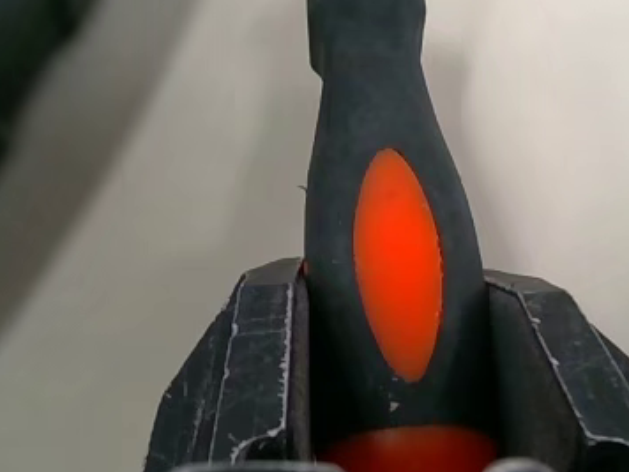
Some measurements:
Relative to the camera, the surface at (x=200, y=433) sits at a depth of 63 mm.
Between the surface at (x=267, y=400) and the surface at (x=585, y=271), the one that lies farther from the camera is the surface at (x=585, y=271).
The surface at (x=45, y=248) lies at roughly 115 mm from the camera.
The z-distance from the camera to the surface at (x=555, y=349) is 72 mm.
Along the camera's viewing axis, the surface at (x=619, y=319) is 107 mm out.
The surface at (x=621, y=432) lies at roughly 62 mm from the camera.
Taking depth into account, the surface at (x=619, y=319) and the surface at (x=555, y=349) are 42 mm apart.
